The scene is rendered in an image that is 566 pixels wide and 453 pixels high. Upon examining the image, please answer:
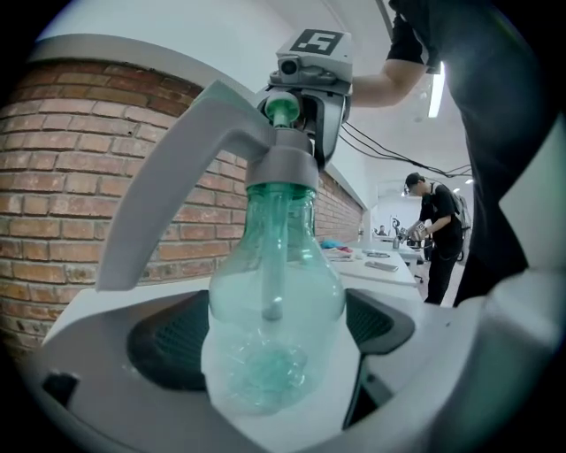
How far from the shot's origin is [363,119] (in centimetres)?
183.0

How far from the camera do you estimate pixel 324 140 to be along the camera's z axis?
0.102 m

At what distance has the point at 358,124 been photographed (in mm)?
1977

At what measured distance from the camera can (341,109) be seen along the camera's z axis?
10.4 cm

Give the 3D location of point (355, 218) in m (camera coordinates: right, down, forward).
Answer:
(1.329, -0.153, 2.196)

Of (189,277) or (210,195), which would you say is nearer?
(189,277)

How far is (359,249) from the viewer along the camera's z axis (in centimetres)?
100.2

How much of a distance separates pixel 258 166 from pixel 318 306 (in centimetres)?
9.3

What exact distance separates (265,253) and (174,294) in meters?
0.358

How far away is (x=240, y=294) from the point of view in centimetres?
6.9

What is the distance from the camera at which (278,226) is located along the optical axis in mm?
79

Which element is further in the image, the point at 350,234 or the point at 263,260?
the point at 350,234

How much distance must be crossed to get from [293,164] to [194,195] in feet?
1.335

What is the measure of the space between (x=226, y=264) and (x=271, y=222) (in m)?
0.039

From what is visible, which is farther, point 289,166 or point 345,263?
point 345,263

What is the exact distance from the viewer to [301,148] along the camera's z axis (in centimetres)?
9.3

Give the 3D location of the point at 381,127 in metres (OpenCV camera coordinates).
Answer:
(1.934, -1.914, 1.855)

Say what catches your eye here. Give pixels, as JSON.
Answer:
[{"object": "clear green spray bottle", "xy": [275, 293]}, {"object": "person", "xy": [437, 226]}]
